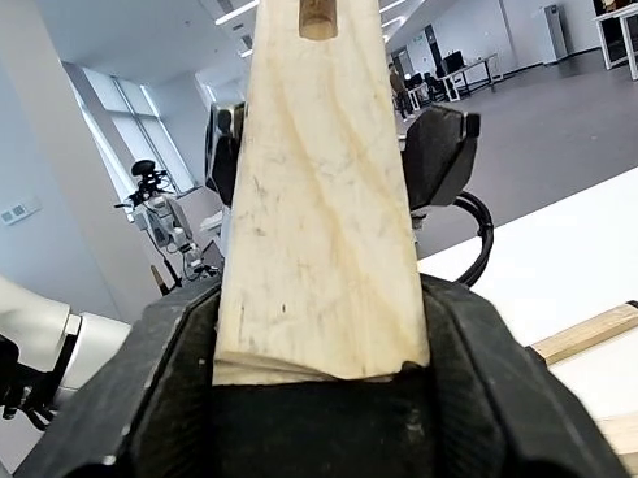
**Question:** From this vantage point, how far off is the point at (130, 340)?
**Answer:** 0.066 meters

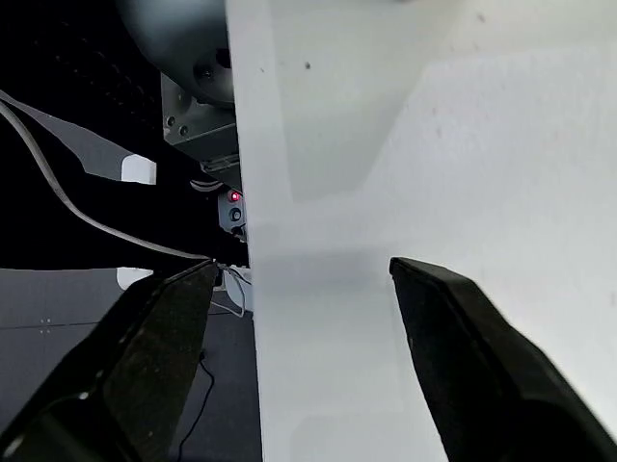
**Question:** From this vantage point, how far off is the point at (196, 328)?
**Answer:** 0.087 meters

